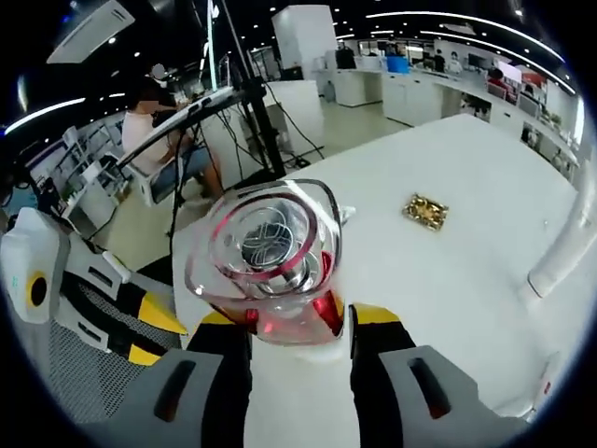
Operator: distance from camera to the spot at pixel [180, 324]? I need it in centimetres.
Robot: About 12.4 centimetres from the camera.
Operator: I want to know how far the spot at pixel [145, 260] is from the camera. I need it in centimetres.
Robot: Around 133.2 centimetres.
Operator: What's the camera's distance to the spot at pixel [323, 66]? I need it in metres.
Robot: The spot at pixel [323, 66] sits about 3.111 metres away.
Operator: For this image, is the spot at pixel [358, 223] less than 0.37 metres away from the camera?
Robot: yes
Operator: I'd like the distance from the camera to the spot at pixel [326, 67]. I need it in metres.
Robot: Roughly 3.049 metres from the viewpoint.
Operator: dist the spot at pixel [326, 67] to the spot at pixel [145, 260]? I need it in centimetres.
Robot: Just about 424.5 centimetres.
